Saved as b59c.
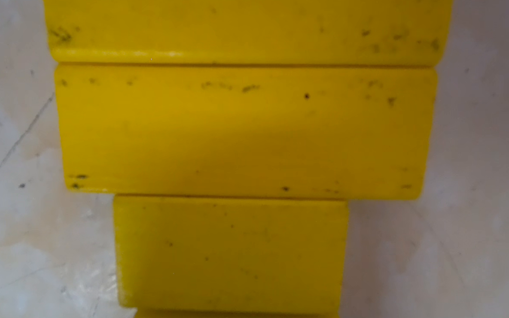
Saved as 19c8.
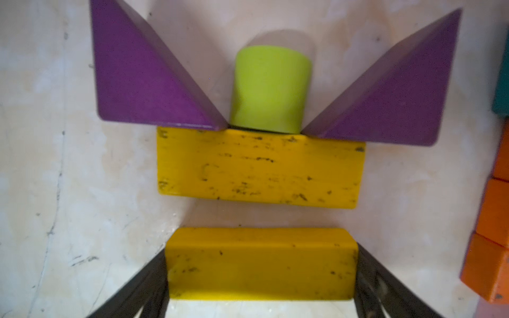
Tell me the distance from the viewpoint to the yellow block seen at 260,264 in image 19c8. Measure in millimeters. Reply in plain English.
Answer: The yellow block seen at 260,264 in image 19c8 is at a depth of 82 mm.
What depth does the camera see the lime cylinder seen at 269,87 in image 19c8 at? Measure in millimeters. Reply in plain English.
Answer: Relative to the camera, the lime cylinder seen at 269,87 in image 19c8 sits at a depth of 70 mm.
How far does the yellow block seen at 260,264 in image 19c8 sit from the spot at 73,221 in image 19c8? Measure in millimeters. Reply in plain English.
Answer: The vector from the spot at 73,221 in image 19c8 to the yellow block seen at 260,264 in image 19c8 has a length of 105 mm.
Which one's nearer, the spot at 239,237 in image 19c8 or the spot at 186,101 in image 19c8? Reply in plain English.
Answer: Between the spot at 239,237 in image 19c8 and the spot at 186,101 in image 19c8, the lens is nearest to the spot at 186,101 in image 19c8.
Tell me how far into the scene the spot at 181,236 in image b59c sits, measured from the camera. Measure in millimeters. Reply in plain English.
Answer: The spot at 181,236 in image b59c sits 74 mm from the camera.
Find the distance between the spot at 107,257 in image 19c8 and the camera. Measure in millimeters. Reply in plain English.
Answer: The spot at 107,257 in image 19c8 is at a depth of 102 mm.
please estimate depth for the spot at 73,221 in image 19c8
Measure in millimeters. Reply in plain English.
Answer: In camera coordinates, the spot at 73,221 in image 19c8 has a depth of 98 mm.
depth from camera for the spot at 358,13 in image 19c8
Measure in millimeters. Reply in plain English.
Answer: The spot at 358,13 in image 19c8 sits 85 mm from the camera.
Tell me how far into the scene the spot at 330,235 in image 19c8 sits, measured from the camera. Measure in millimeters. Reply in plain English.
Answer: The distance between the lens and the spot at 330,235 in image 19c8 is 90 mm.
